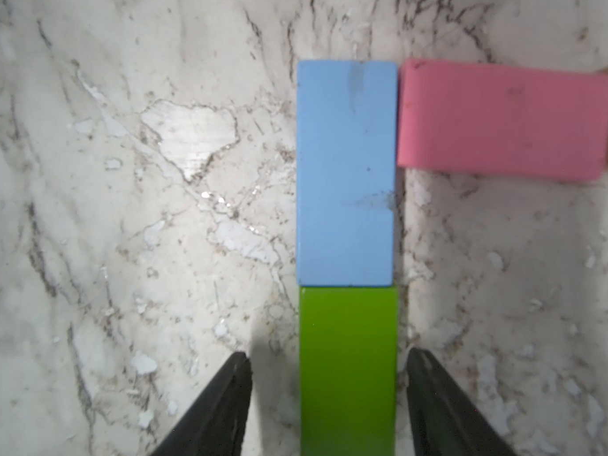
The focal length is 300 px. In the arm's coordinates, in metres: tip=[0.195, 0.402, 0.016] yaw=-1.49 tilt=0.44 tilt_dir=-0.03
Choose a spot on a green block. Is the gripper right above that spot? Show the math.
Green block: at (348, 318)
Where the gripper would land: (324, 371)
Error right in the image ≈ 0.007 m
Error up in the image ≈ 0.019 m
Image right, in the arm's axes = (cos(yaw), sin(yaw)) = (cos(-1.49), sin(-1.49)) = (0.081, -0.997)
Image up, in the arm's axes = (-sin(yaw), cos(yaw)) = (0.997, 0.081)
Move = error right × image right + error up × image up = 0.007 × (0.081, -0.997) + 0.019 × (0.997, 0.081) = (0.020, -0.005) m
New position = tip + move = (0.195, 0.402) + (0.020, -0.005) = (0.215, 0.397) m
Length of the move = √(0.020² + (-0.005)²) = 0.021 m
Lined up (within 0.02 m)? 0.021 ≥ 0.02, so no
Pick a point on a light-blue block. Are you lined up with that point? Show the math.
Light-blue block: at (345, 92)
Where the gripper would land: (324, 371)
Error right in the image ≈ 0.006 m
Error up in the image ≈ 0.081 m
Image right, in the arm's axes = (cos(yaw), sin(yaw)) = (cos(-1.49), sin(-1.49)) = (0.081, -0.997)
Image up, in the arm's axes = (-sin(yaw), cos(yaw)) = (0.997, 0.081)
Move = error right × image right + error up × image up = 0.006 × (0.081, -0.997) + 0.081 × (0.997, 0.081) = (0.081, 0.001) m
New position = tip + move = (0.195, 0.402) + (0.081, 0.001) = (0.276, 0.403) m
Length of the move = √(0.081² + 0.001²) = 0.081 m
Lined up (within 0.02 m)? 0.081 ≥ 0.02, so no
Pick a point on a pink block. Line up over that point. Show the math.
Pink block: at (486, 118)
Where the gripper would land: (324, 371)
Error right in the image ≈ 0.046 m
Error up in the image ≈ 0.075 m
Image right, in the arm's axes = (cos(yaw), sin(yaw)) = (cos(-1.49), sin(-1.49)) = (0.081, -0.997)
Image up, in the arm's axes = (-sin(yaw), cos(yaw)) = (0.997, 0.081)
Move = error right × image right + error up × image up = 0.046 × (0.081, -0.997) + 0.075 × (0.997, 0.081) = (0.079, -0.040) m
New position = tip + move = (0.195, 0.402) + (0.079, -0.040) = (0.274, 0.362) m
Length of the move = √(0.079² + (-0.040)²) = 0.089 m
Lined up before moving (within 0.02 m)? 0.089 ≥ 0.02, so no
